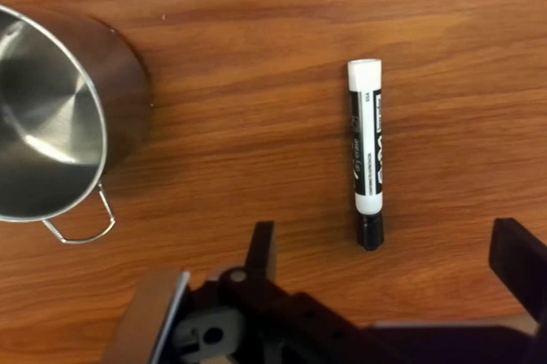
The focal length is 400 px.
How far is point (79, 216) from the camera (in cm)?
26.3
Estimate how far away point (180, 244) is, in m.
0.273
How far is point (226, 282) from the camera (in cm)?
11.2
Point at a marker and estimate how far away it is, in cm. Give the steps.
Position in the image: (367, 153)
Edges: (364, 59), (366, 250)
Apparent span = √((366 - 364)² + (250 - 59)²) = 191 px
Real span ≈ 12.5 cm
Depth = focal length · real span / apparent span = 400 · 12.5 / 191 = 26.2 cm
